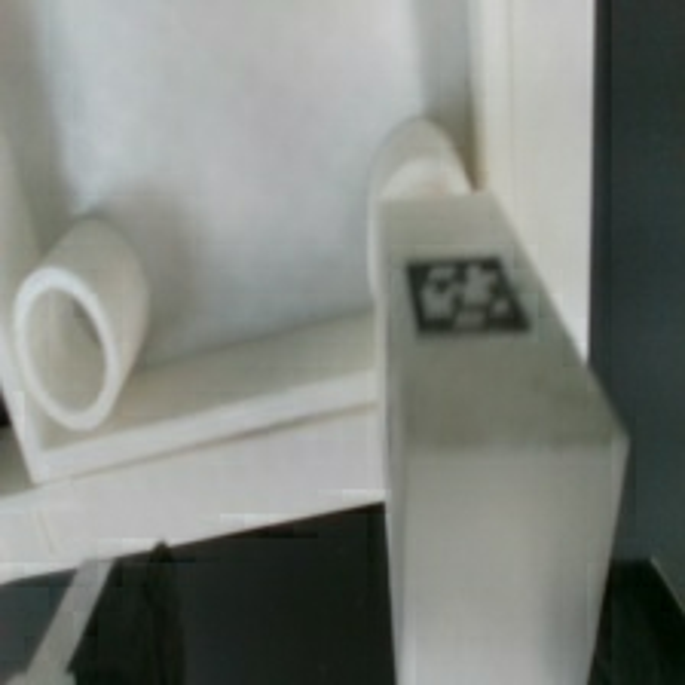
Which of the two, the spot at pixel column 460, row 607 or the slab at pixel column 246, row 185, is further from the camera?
The slab at pixel column 246, row 185.

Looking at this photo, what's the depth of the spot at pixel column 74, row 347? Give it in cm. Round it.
18 cm.

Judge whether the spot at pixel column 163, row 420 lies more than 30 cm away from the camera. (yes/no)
No.

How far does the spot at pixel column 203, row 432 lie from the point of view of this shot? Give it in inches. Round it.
7 in.

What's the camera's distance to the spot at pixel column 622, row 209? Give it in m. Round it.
0.17 m.

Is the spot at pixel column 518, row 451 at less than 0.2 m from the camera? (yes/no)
Yes.

